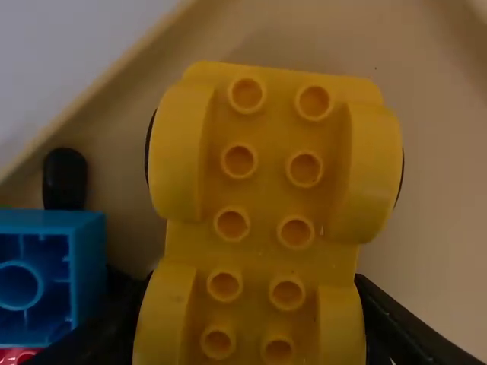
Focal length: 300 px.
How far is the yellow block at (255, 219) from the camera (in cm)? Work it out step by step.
Real size ≈ 5.2 cm
Edge pixels: (157, 212), (382, 229)
Size in pixels = sqrt((382 - 157)^2 + (229 - 212)^2) = 226 px
Depth = focal length * real size / size in pixels = 300 * 5.2 / 226 = 6.9 cm
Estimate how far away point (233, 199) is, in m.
0.07
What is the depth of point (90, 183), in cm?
9.7
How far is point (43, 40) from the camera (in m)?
0.10
